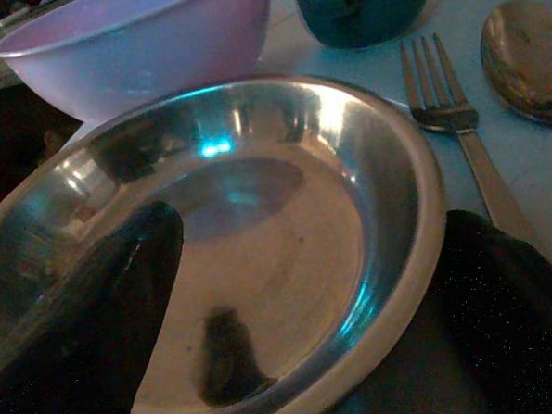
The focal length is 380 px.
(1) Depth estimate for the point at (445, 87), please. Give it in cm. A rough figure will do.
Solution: Estimated at 15 cm.
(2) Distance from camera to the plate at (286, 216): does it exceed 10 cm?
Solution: Yes
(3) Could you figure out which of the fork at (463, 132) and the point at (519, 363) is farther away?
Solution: It's the fork at (463, 132).
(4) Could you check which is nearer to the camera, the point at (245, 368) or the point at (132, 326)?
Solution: The point at (132, 326), I think.
